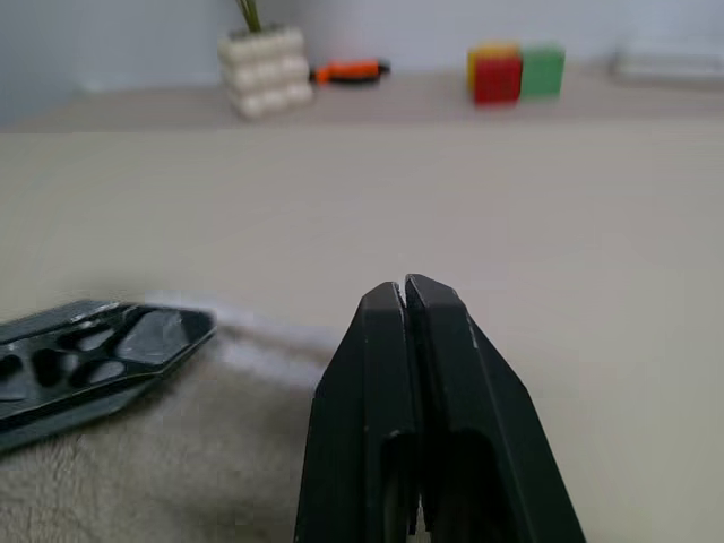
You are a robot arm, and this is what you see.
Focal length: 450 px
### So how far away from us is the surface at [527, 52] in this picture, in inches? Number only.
16.8

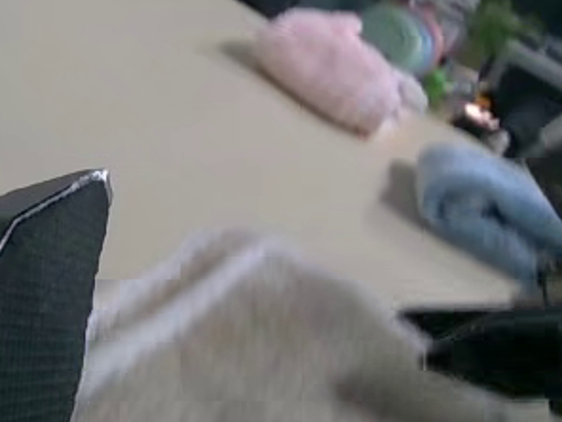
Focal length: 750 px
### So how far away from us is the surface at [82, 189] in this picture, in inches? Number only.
3.7

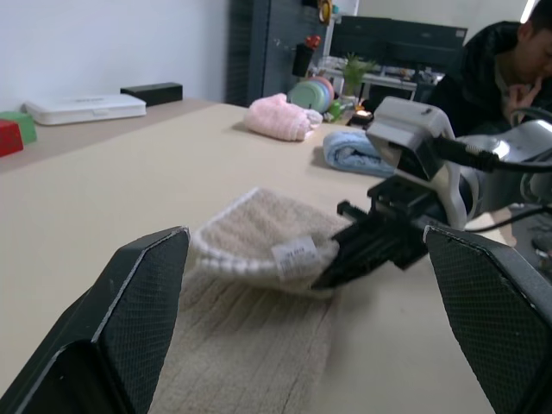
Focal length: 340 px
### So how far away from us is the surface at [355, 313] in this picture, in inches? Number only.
10.0

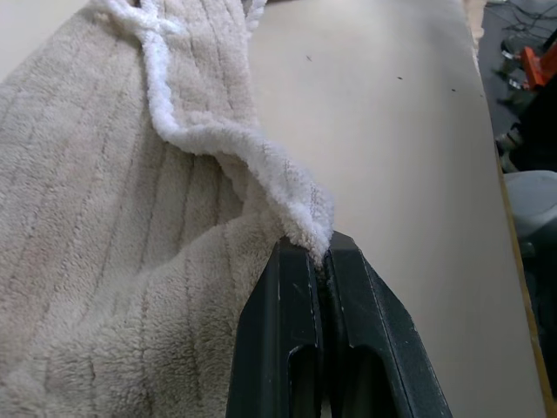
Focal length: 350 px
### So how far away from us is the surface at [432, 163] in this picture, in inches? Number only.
7.2

